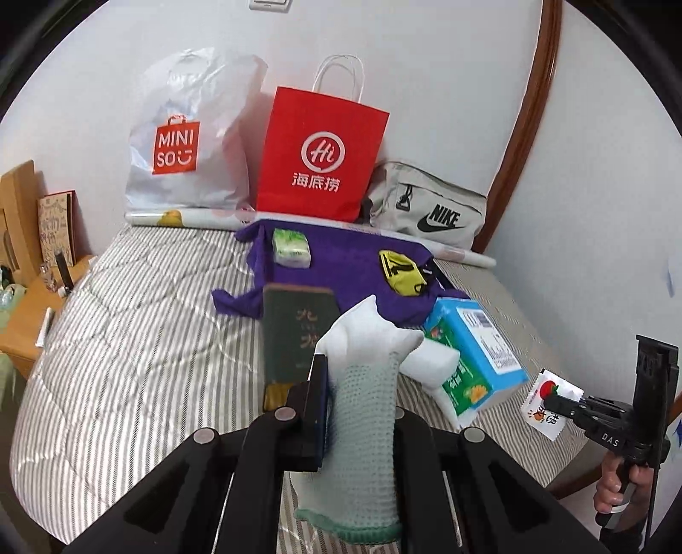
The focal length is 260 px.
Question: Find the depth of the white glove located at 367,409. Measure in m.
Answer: around 0.075 meters

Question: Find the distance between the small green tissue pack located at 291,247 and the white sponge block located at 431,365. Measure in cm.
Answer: around 26.7 centimeters

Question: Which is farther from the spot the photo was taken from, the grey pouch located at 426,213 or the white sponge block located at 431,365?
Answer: the grey pouch

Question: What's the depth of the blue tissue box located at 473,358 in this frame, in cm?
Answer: around 27.2 centimeters

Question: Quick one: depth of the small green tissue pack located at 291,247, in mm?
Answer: around 400 millimeters

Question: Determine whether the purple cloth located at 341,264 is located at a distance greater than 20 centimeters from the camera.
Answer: yes

